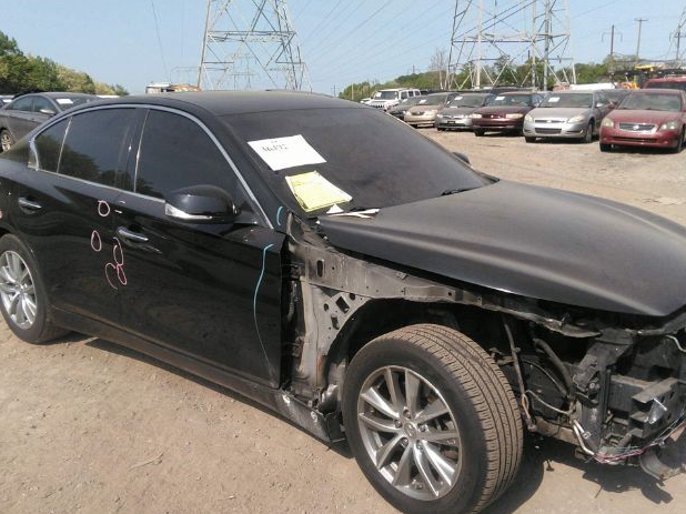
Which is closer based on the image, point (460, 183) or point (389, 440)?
point (389, 440)

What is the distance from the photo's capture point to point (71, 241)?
3.88 metres

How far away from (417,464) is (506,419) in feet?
1.51

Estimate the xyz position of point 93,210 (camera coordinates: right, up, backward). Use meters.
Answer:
(-1.41, 0.26, -3.69)

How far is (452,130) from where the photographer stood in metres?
22.9

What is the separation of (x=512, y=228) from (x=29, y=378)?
316cm

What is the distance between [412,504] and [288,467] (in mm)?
712

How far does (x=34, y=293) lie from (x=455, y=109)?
19.8m

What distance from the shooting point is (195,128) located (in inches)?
132

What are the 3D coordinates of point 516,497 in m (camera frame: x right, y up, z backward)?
(0.77, -1.07, -2.74)

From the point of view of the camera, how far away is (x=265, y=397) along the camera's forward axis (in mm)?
3049

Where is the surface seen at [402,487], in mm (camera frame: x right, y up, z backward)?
(254, -984, -2665)

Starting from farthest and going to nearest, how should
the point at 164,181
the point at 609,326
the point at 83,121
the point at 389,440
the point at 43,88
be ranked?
the point at 43,88 → the point at 83,121 → the point at 164,181 → the point at 389,440 → the point at 609,326

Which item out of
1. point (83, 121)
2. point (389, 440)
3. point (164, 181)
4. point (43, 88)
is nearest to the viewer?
point (389, 440)

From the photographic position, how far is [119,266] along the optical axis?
3572 millimetres

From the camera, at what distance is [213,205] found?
2877 millimetres

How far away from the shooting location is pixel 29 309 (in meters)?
4.50

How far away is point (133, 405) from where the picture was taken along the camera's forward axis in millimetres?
3712

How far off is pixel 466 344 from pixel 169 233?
63.8 inches

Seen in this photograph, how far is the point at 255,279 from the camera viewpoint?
2902 millimetres

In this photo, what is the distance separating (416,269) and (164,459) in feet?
5.44

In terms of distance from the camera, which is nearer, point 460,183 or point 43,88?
point 460,183

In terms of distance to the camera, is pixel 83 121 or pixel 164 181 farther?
pixel 83 121
